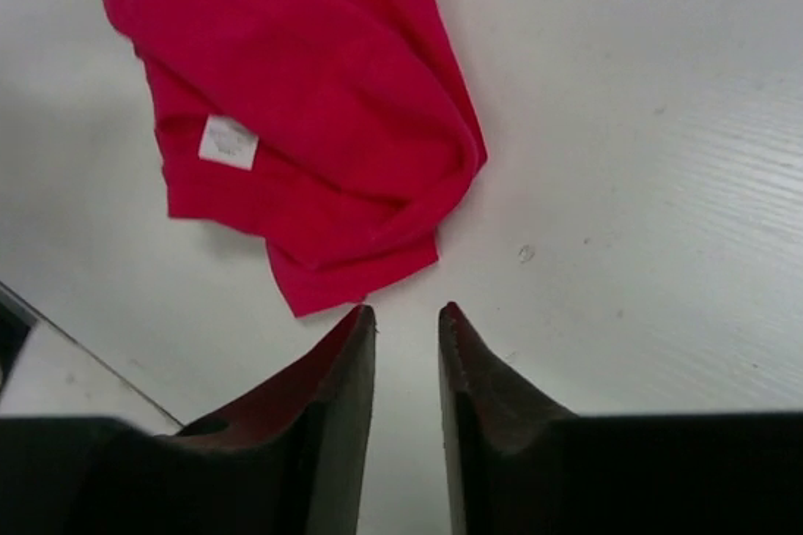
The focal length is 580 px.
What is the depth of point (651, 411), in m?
0.23
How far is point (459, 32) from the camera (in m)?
0.29
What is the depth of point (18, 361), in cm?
37.4
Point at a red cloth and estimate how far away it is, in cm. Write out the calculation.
Location: (274, 6)
Edges: (156, 117), (443, 27)
Size in pixels = sqrt((443 - 156)**2 + (117 - 27)**2) = 301 px
Real size ~ 13.8 cm
Distance = focal length * real size / size in pixels = 580 * 13.8 / 301 = 26.6 cm
